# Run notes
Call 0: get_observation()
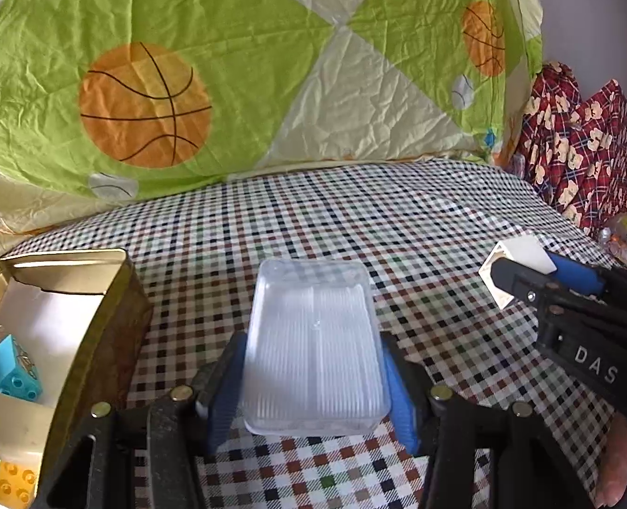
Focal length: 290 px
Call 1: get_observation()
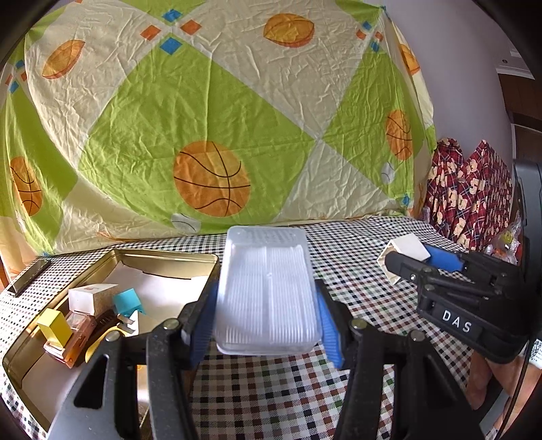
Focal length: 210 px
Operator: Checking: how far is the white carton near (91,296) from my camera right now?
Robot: 15.4 cm
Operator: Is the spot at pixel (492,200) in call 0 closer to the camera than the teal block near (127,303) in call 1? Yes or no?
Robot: No
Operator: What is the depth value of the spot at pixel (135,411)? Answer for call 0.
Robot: 6.6 cm
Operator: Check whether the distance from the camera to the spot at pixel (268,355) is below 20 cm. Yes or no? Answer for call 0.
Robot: Yes
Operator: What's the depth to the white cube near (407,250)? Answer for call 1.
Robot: 14.9 cm
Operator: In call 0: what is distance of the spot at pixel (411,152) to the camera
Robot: 42.6 cm
